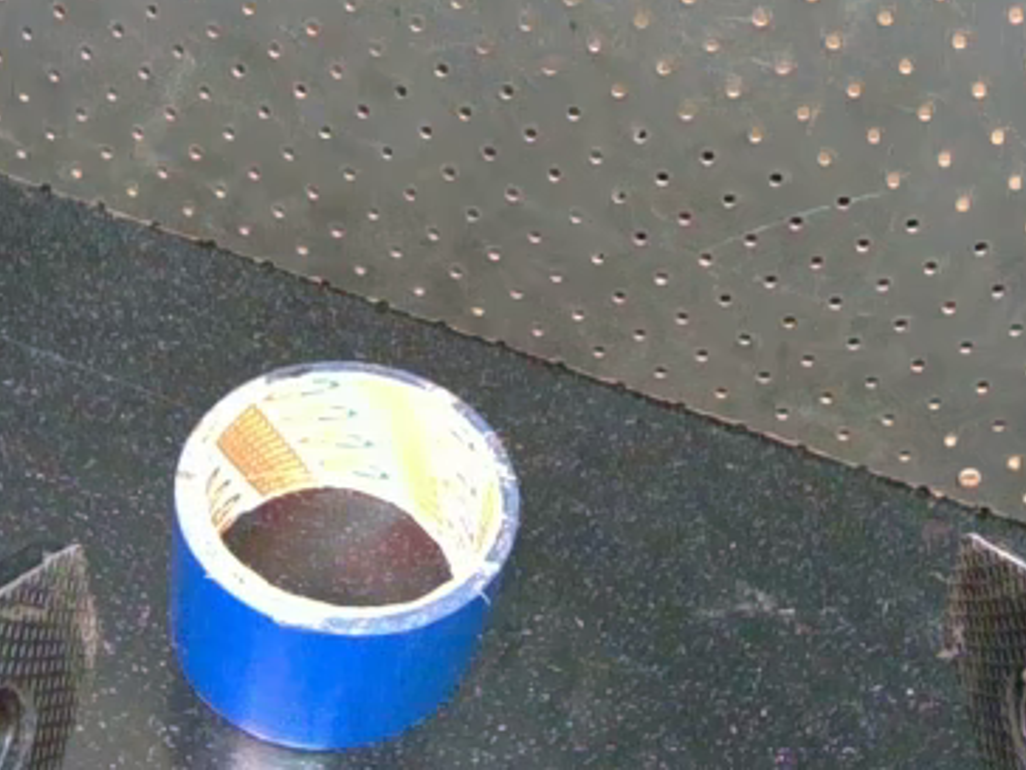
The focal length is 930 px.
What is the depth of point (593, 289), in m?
0.365
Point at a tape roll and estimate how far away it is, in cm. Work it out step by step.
Position in the image: (322, 672)
Endpoints: (173, 557), (505, 557)
Span in pixels = 505 - 173 = 332 px
Real span: about 8.1 cm
Distance = focal length * real span / span in pixels = 930 * 8.1 / 332 = 22.7 cm
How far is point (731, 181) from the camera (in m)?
0.337
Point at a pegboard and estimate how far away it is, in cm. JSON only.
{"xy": [875, 125], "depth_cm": 32.0}
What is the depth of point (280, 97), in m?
0.359
